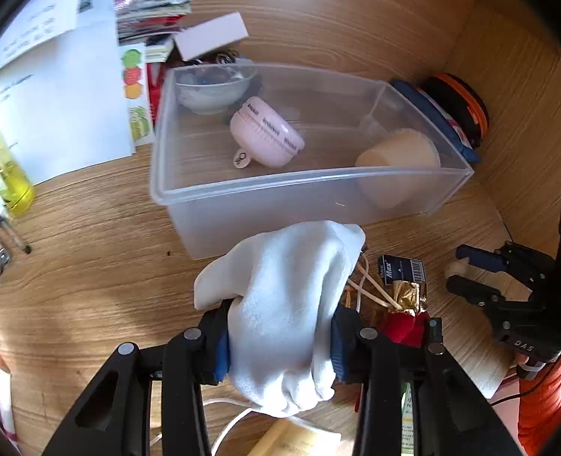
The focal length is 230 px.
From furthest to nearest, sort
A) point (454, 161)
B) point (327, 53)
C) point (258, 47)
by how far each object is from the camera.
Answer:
point (327, 53) > point (258, 47) > point (454, 161)

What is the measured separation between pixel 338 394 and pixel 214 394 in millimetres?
72

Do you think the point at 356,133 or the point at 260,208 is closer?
the point at 260,208

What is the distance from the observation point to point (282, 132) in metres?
0.154

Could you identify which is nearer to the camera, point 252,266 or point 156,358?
point 156,358

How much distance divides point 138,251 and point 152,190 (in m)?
0.081

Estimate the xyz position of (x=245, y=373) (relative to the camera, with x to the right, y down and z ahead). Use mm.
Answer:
(-14, 59, 79)

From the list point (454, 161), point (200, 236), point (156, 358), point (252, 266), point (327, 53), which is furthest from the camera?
point (327, 53)

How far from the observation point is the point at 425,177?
14.1 cm

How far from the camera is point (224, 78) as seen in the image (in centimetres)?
18.3

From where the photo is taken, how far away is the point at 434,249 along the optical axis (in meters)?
0.189

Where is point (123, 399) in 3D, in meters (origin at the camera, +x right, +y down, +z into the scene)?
(-0.045, 0.048, 0.040)

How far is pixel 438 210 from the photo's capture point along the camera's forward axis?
0.735ft

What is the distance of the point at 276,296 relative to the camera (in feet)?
0.286

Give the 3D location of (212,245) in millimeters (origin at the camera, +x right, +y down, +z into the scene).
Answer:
(-40, 10, 132)

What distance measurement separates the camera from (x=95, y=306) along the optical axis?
0.107 m

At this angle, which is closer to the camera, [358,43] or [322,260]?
[322,260]

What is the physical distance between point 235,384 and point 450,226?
265 millimetres

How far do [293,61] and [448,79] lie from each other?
0.297 metres

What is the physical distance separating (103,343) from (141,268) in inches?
2.26

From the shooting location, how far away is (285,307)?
86 millimetres

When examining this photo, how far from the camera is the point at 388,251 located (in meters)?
0.176

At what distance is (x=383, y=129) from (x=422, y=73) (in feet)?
0.855
